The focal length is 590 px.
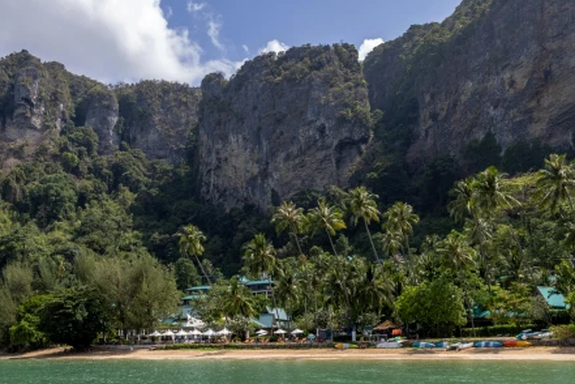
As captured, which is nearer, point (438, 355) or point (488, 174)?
point (438, 355)

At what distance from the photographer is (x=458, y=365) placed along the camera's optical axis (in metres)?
46.1

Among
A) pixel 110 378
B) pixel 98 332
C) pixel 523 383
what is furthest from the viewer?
pixel 98 332

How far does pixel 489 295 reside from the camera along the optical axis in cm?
6432

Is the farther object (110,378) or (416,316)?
(416,316)

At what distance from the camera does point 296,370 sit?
154ft

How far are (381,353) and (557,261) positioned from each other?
3488 cm

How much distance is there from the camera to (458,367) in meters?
44.1

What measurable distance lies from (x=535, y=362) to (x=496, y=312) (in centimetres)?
1933

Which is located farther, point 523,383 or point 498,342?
point 498,342

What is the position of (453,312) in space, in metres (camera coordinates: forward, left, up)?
(61.51, -16.98, -12.56)

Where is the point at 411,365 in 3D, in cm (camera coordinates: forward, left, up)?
(4758, -996, -1403)

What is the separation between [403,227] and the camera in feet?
247

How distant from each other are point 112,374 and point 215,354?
71.1ft

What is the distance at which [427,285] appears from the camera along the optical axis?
6425 centimetres

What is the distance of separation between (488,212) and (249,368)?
35.3 m

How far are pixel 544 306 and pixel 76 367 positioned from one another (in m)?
47.4

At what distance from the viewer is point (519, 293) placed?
6495cm

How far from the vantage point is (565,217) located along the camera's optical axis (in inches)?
3129

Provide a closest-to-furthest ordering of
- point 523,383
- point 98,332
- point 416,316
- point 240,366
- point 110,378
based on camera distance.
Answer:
point 523,383
point 110,378
point 240,366
point 416,316
point 98,332

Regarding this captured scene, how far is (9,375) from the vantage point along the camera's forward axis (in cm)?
4814

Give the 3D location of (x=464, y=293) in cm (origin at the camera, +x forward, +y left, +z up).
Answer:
(6495, -1911, -1110)

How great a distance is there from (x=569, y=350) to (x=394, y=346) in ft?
60.1
